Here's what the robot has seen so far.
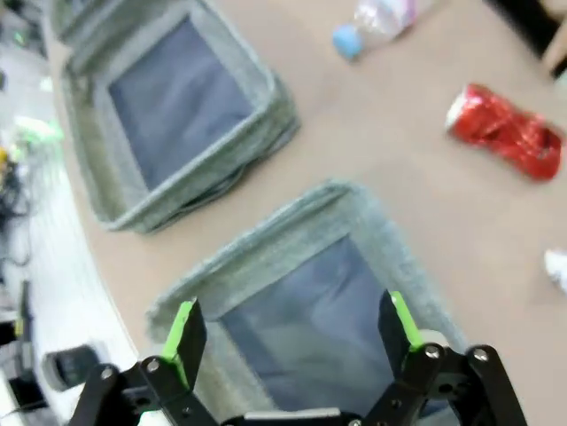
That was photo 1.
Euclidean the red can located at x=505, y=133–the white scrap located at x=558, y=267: 5.8 inches
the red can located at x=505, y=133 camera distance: 9.4 inches
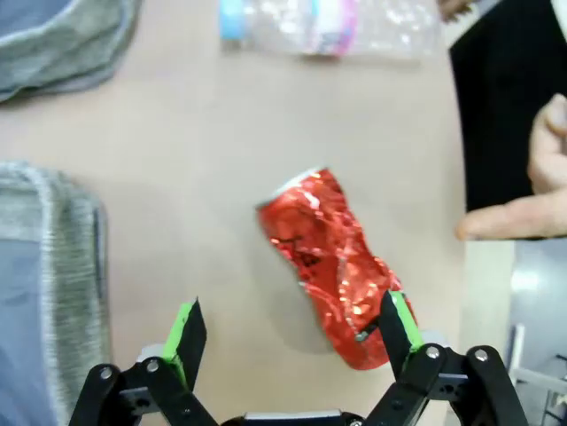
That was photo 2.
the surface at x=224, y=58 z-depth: 8.7 inches
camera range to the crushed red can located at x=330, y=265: 6.9 inches
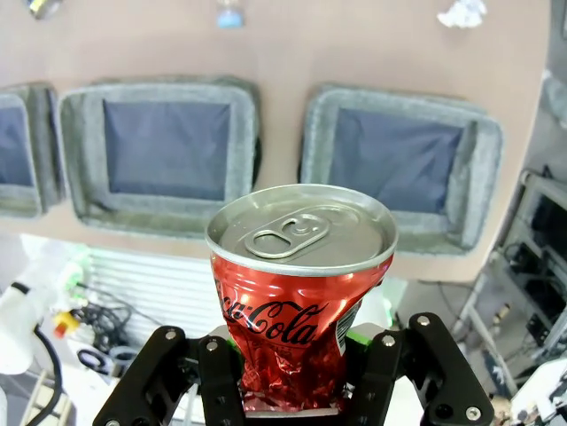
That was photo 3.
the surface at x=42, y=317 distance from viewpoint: 24.3 inches
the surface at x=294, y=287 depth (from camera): 3.9 inches
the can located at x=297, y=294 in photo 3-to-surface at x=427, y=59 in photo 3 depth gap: 12.1 inches
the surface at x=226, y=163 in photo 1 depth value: 12.0 inches
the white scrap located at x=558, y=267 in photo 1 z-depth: 9.4 inches
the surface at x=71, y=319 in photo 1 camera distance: 22.2 inches
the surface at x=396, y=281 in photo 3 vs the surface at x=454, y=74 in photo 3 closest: The surface at x=454, y=74 in photo 3
